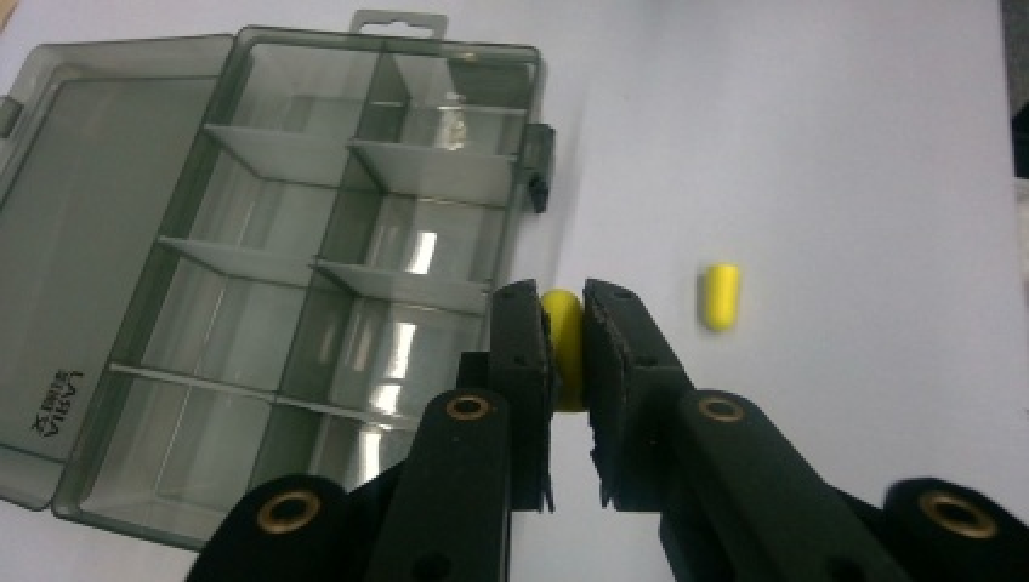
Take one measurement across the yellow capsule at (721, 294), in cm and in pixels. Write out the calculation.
Physical size ≈ 2.5 cm
Opposite edges: (721, 265), (721, 331)
Apparent size = 331 - 265 = 66 px
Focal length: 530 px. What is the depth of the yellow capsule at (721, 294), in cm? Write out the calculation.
Depth = focal length × physical size / apparent size = 530 × 2.5 / 66 = 20.1 cm
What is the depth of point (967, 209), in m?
0.212
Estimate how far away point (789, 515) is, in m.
0.052
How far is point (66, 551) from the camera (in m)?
0.208
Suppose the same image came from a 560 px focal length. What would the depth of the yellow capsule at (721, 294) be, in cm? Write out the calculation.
Depth = focal length × physical size / apparent size = 560 × 2.5 / 66 = 21.2 cm
